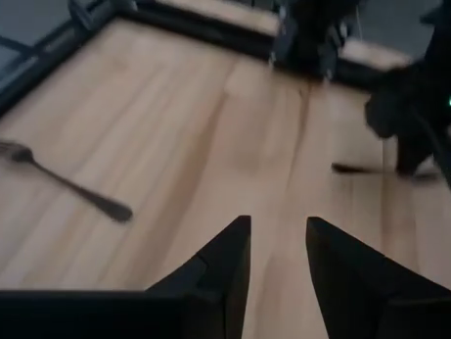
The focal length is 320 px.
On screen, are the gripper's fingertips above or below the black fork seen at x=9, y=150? below
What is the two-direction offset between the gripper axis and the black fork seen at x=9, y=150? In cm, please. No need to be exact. 31 cm left; 4 cm down
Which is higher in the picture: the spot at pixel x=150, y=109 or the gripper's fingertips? the spot at pixel x=150, y=109
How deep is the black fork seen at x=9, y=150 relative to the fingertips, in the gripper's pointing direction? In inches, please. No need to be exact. ~11 in
